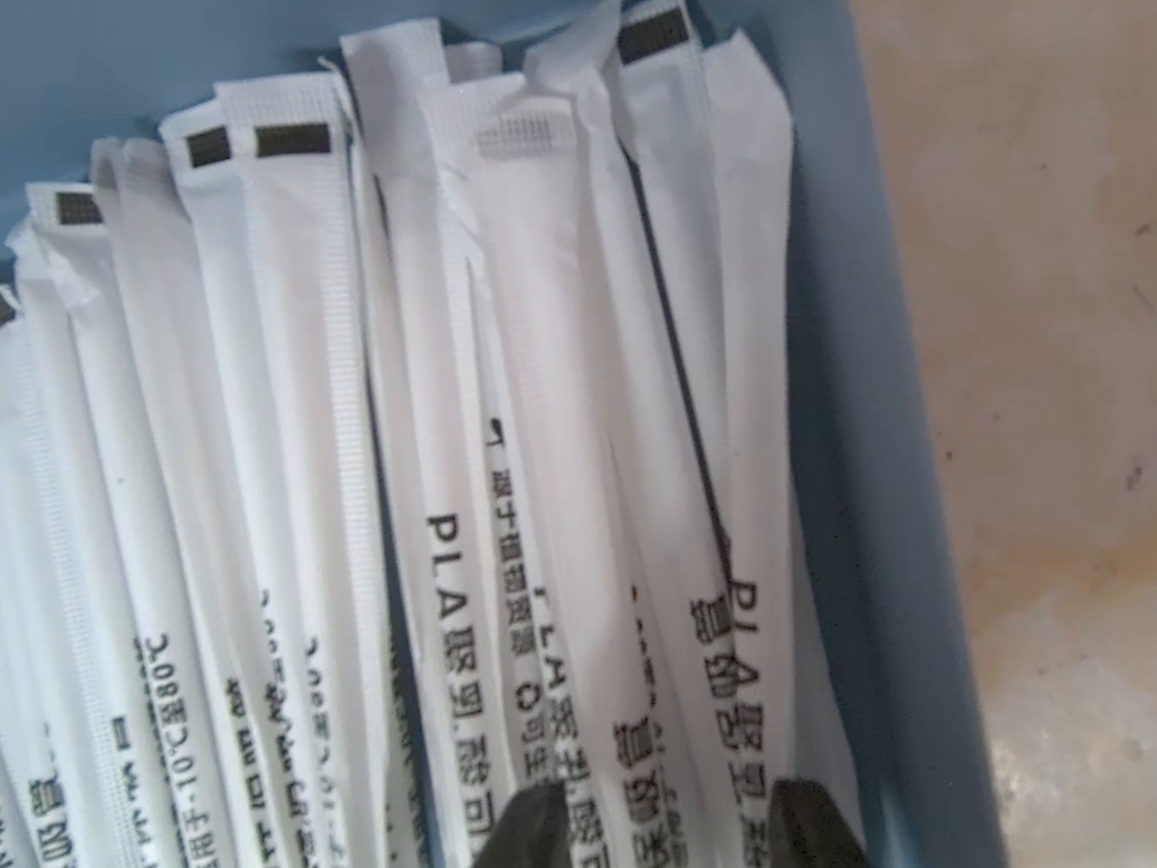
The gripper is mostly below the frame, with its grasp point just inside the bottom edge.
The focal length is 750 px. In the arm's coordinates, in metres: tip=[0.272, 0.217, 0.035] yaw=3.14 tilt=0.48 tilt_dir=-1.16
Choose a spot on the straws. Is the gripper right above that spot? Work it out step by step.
Straws: at (274, 514)
Where the gripper would land: (684, 780)
Offset right in the picture ≈ -0.068 m
Offset up in the picture ≈ 0.036 m
Picture right, in the arm's axes = (cos(yaw), sin(yaw)) = (cos(3.14), sin(3.14)) = (-1.000, 0.002)
Picture up, in the arm's axes = (-sin(yaw), cos(yaw)) = (-0.002, -1.000)
Move = offset right · picture right + offset up · picture up = -0.068 · (-1.000, 0.002) + 0.036 · (-0.002, -1.000) = (0.068, -0.036) m
New position = tip + move = (0.272, 0.217) + (0.068, -0.036) = (0.340, 0.181) m
Length of the move = √(0.068² + (-0.036)²) = 0.077 m
Lined up (within 0.02 m)? 0.077 ≥ 0.02, so no
